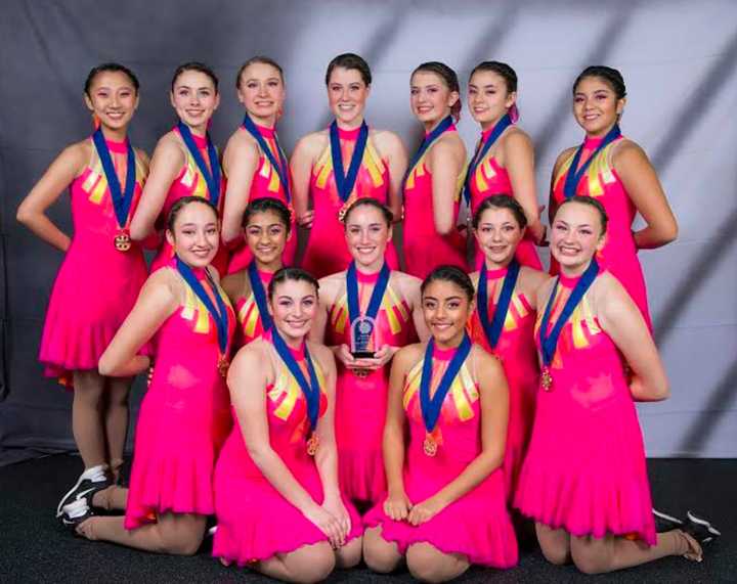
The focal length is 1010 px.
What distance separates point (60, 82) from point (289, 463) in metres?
2.68

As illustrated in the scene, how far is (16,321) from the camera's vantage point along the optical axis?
5.28 meters

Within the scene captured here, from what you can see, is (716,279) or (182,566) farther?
(716,279)

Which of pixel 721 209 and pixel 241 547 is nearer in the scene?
pixel 241 547

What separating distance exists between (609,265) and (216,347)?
152 centimetres

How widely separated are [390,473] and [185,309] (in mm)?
928

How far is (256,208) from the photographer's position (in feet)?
12.4

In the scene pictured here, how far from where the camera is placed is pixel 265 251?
3.77 m

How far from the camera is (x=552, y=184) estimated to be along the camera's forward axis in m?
4.11

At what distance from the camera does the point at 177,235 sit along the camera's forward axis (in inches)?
142

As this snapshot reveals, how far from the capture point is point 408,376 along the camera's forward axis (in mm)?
3557

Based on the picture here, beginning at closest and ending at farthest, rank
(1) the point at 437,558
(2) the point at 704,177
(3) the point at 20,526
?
1. (1) the point at 437,558
2. (3) the point at 20,526
3. (2) the point at 704,177

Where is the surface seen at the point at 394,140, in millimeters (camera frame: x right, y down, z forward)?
(109, -632, 4211)

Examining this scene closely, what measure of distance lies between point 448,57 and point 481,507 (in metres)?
2.53

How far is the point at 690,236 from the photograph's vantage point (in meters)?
5.06

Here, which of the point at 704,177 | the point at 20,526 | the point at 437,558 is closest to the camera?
the point at 437,558

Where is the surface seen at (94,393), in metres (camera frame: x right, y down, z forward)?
(-1.12, 0.41, 4.13)

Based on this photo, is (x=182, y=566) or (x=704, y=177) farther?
(x=704, y=177)

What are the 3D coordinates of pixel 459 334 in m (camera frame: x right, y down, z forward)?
(0.32, 0.15, 3.52)

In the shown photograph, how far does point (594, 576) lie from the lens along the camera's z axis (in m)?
3.47

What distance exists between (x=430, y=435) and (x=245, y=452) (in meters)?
0.65

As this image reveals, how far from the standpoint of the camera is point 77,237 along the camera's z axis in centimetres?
410

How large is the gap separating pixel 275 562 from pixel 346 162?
65.1 inches
